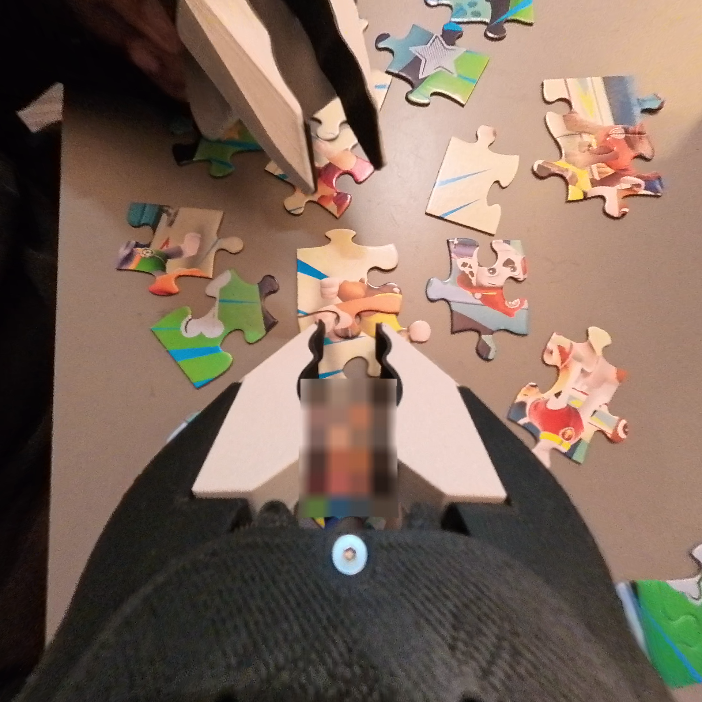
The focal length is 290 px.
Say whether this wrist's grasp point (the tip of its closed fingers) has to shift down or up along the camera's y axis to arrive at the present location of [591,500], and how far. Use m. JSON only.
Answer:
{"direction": "down", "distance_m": 0.092}

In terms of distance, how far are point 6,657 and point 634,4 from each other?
0.629m

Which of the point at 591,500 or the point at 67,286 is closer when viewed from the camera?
the point at 591,500

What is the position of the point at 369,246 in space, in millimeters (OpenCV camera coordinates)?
(11, -63, 177)

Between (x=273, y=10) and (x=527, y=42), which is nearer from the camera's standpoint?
(x=273, y=10)

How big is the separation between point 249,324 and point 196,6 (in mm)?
121

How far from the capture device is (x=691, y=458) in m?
0.155

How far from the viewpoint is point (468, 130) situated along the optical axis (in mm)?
191

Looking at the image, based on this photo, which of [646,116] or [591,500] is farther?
[646,116]

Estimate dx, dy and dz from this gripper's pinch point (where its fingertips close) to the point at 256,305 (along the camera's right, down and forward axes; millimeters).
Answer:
(-55, -12, 19)

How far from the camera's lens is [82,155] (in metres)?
0.188

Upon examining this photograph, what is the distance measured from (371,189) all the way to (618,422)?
0.193 meters

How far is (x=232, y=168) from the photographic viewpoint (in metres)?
0.186

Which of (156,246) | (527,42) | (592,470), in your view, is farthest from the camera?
(527,42)

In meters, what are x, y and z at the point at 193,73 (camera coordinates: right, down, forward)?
(-0.066, -0.116, 0.124)

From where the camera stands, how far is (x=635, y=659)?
0.042 m

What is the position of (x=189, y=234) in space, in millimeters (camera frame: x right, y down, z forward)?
(-98, -71, 179)

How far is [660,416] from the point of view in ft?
0.522

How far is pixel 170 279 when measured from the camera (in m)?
0.174

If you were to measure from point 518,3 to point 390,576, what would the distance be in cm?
33.9

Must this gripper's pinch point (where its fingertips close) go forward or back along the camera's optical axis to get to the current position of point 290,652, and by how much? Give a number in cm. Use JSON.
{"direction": "back", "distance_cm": 11.3}

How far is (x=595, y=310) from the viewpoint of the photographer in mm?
170

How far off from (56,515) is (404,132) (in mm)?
296

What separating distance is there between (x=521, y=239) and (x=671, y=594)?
197mm

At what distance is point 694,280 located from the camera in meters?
0.172

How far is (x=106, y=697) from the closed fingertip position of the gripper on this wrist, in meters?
0.133

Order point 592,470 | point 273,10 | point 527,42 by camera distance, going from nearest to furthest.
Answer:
point 273,10, point 592,470, point 527,42
